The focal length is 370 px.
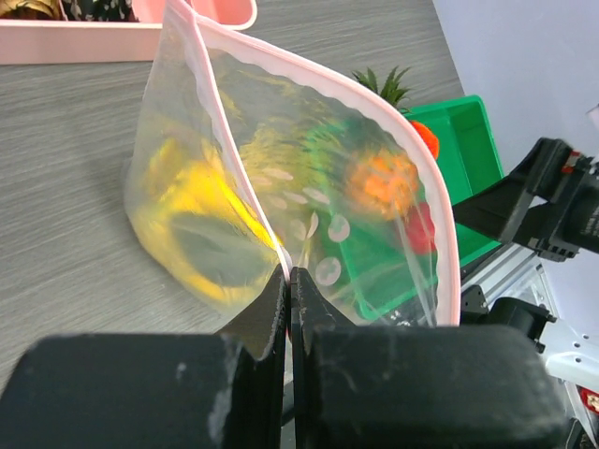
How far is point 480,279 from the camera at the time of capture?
0.660 metres

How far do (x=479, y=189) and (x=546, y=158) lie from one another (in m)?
0.354

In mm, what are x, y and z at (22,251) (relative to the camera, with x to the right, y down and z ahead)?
(-257, 23, 336)

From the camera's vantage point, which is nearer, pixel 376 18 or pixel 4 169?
pixel 4 169

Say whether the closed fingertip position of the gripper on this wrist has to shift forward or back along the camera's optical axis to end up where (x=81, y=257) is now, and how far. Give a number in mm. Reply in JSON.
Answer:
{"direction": "forward", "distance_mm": 210}

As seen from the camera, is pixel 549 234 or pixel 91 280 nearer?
pixel 549 234

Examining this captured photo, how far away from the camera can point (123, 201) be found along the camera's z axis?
1.254ft

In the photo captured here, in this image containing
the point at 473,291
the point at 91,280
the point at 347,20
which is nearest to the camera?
the point at 91,280

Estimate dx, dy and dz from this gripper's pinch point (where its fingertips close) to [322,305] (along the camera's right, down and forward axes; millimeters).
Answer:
(9, 3, -50)

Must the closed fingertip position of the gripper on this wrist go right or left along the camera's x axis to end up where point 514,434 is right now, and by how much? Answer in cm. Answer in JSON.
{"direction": "right", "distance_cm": 2.0}

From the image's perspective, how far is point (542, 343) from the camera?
1.486 ft

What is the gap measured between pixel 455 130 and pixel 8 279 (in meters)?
0.674

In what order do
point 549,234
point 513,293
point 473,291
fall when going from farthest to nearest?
point 513,293, point 473,291, point 549,234

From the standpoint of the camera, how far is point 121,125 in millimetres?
389

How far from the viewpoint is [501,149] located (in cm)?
72.4

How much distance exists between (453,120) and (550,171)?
367mm

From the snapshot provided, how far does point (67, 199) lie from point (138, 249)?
8.1 cm

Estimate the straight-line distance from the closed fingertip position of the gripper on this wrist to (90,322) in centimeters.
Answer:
30.0

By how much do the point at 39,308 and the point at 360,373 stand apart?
1.310ft

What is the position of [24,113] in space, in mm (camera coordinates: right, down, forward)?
(-264, -108, 348)

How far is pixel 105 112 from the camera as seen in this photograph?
383mm

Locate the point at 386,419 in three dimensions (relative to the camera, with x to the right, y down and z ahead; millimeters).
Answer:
(7, 15, 29)

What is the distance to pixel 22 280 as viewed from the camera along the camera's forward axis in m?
0.334

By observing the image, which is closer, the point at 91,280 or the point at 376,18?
the point at 91,280

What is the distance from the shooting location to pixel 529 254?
747mm

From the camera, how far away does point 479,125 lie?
624 millimetres

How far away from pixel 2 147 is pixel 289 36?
14.50 inches
